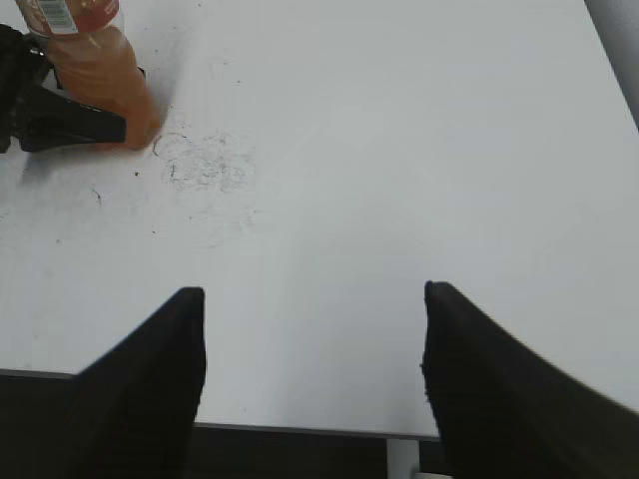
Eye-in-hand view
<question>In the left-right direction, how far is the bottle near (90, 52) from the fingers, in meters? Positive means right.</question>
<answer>-0.143</answer>
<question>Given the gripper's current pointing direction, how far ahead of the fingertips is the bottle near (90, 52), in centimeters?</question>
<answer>24.2</answer>
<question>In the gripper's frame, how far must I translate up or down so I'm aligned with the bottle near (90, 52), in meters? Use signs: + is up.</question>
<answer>0.040</answer>
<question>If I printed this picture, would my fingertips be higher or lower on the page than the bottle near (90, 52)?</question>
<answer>lower</answer>
